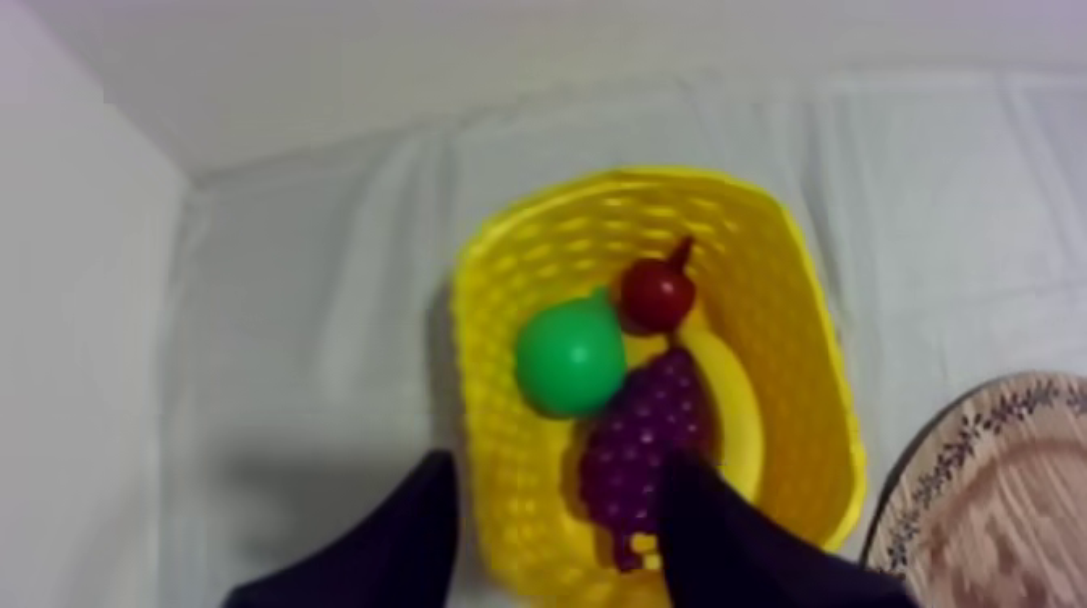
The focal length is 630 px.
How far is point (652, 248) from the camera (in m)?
0.40
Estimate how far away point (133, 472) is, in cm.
41.8
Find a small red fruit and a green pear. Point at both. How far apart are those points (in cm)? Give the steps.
Small red fruit: pixel (659, 295), depth ≈ 39.2 cm
Green pear: pixel (568, 359), depth ≈ 36.6 cm
Gap across the image ≈ 7.0 cm
Depth gap = 39.2 - 36.6 = 2.6 cm
Straight-line distance = √(gap across the image² + depth gap²) = √(7.0² + 2.6²) = 7.5 cm
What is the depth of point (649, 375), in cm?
37.5
